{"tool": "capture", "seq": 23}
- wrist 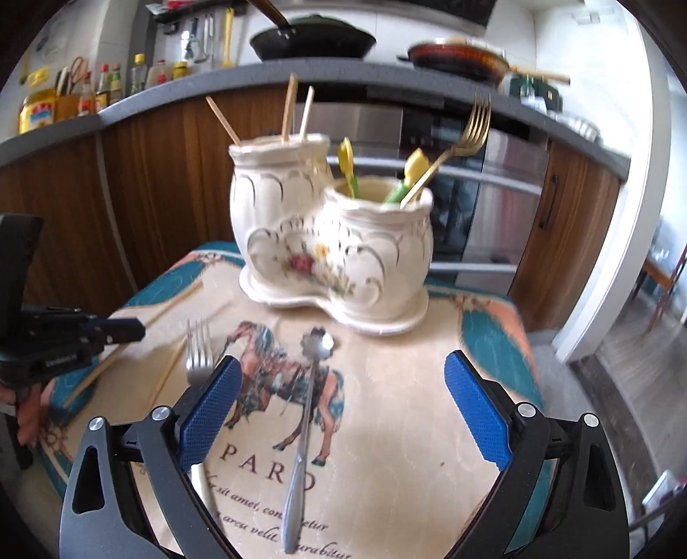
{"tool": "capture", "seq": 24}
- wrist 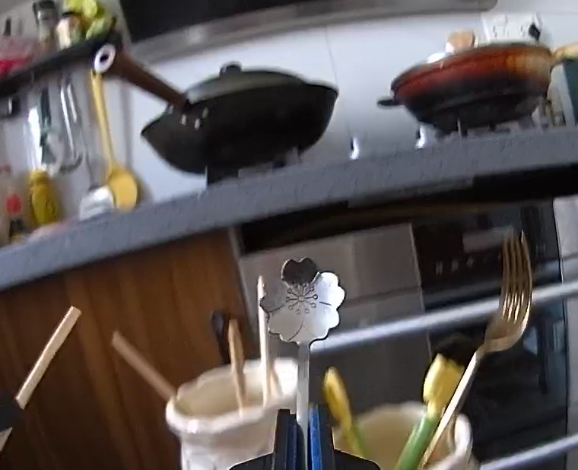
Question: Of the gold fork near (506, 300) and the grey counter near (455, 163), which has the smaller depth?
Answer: the gold fork

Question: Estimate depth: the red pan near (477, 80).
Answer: 0.704 meters

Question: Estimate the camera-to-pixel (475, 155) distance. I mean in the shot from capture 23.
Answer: 0.452 meters

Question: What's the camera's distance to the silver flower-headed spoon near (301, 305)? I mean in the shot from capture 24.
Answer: 0.149 meters

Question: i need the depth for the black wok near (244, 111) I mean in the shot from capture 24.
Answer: 0.705 meters

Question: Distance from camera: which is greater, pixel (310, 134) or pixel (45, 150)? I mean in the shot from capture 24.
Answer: pixel (45, 150)

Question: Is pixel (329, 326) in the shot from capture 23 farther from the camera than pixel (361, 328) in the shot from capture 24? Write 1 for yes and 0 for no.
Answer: 0

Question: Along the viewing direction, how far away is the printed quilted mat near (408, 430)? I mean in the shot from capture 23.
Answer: 0.152 meters

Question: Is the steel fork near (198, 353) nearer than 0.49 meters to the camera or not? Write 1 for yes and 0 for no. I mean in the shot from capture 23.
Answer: 1

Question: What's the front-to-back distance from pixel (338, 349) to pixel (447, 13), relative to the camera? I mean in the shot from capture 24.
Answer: 0.579 meters

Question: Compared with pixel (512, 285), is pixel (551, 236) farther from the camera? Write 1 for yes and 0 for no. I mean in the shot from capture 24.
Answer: 1

